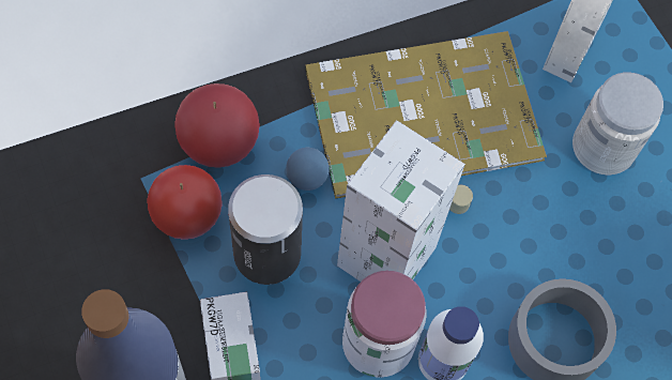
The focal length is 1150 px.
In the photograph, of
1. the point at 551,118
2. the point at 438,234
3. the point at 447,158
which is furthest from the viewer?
the point at 551,118

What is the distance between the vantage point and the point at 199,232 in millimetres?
1095

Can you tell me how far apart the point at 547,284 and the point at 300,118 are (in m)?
0.307

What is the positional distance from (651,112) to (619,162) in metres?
0.073

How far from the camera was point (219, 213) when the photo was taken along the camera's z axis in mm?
1107

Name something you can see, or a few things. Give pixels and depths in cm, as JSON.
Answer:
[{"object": "jar", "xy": [617, 123], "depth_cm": 108.0}, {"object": "bottle", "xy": [451, 346], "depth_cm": 99.0}, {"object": "box", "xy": [230, 339], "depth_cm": 105.3}]

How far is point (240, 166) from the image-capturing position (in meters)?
1.162

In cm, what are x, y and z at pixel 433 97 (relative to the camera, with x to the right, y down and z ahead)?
(10.1, -9.5, 119.0)

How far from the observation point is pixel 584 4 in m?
1.093

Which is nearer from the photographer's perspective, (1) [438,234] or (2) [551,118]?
(1) [438,234]

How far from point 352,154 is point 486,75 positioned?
169mm

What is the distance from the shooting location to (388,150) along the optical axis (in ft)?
3.127

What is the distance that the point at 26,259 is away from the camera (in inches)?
43.84

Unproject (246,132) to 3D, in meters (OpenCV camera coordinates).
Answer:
(-0.086, -0.056, 1.110)

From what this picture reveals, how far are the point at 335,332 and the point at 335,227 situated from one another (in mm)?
108

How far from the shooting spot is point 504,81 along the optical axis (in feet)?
3.940

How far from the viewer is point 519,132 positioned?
1.178m
